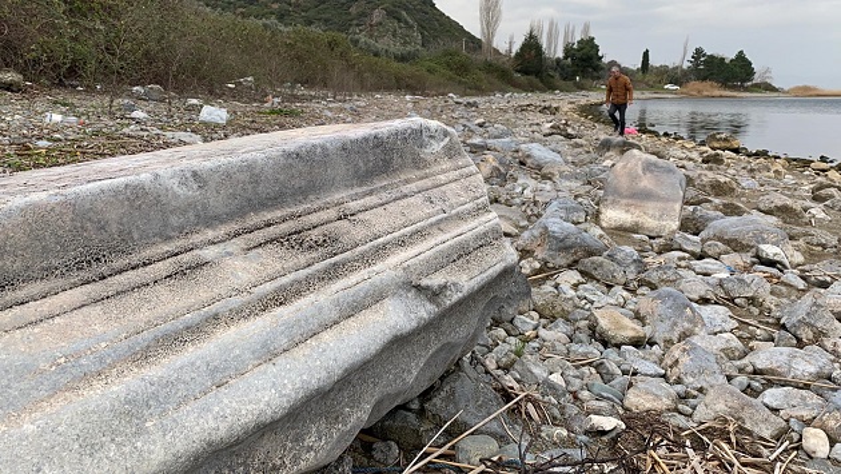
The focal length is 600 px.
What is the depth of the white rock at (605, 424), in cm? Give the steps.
Edge pixels: (584, 422), (626, 426)
True span ≈ 14.4 cm
Span in the image = √((626 − 584)² + (426 − 422)²) = 42 px
Distance from the camera = focal length × true span / span in the image = 600 × 14.4 / 42 = 205.7 cm
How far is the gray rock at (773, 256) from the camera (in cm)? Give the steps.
Edge pixels: (755, 252), (789, 262)
True span ≈ 24.0 cm
Span in the image = √((789 − 755)² + (262 − 252)²) = 35 px
Distance from the camera = focal length × true span / span in the image = 600 × 24.0 / 35 = 411.4 cm
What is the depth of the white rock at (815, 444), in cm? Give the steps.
Edge pixels: (815, 428), (816, 458)
True span ≈ 10.6 cm
Span in the image = √((816 − 815)² + (458 − 428)²) = 30 px
Distance from the camera = focal length × true span / span in the image = 600 × 10.6 / 30 = 212.0 cm
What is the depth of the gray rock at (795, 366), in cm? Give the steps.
Edge pixels: (746, 356), (834, 370)
True span ≈ 38.4 cm
Span in the image = √((834 − 746)² + (370 − 356)²) = 89 px
Distance from the camera = focal length × true span / span in the image = 600 × 38.4 / 89 = 258.9 cm
